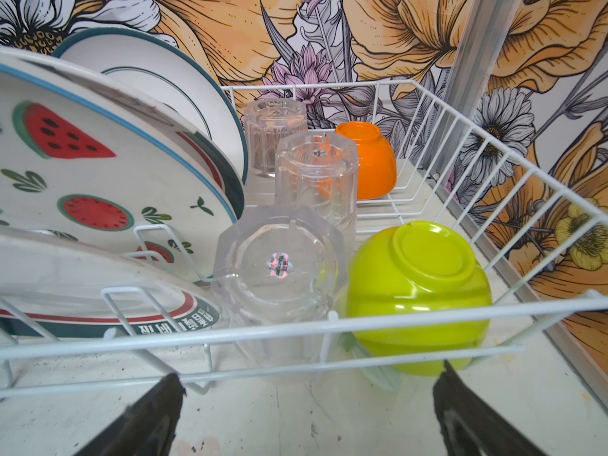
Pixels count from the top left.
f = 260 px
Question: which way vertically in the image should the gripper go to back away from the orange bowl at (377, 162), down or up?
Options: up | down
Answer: down

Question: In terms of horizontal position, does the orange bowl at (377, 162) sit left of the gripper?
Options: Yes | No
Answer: No

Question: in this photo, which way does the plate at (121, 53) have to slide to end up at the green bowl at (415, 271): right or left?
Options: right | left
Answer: right

